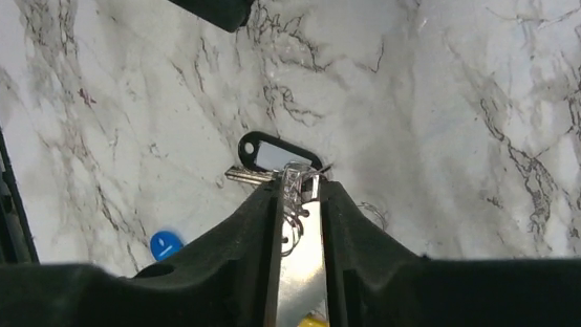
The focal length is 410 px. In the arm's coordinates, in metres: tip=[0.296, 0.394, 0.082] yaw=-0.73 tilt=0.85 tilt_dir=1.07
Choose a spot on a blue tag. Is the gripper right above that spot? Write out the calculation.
Blue tag: pixel (165, 243)
Where the gripper would land: (338, 168)
Gap right in the image ≈ -0.106 m
Gap up in the image ≈ -0.047 m
Image right, in the arm's axes = (cos(yaw), sin(yaw)) = (cos(-0.73), sin(-0.73)) = (0.745, -0.667)
Image up, in the arm's axes = (-sin(yaw), cos(yaw)) = (0.667, 0.745)
Move = gap right × image right + gap up × image up = -0.106 × (0.745, -0.667) + (-0.047) × (0.667, 0.745) = (-0.110, 0.036) m
Goal = tip + move = (0.296, 0.394) + (-0.110, 0.036) = (0.186, 0.430) m
Length of the move = √((-0.110)² + 0.036²) = 0.116 m
Lined up (within 0.02 m)? 0.116 ≥ 0.02, so no
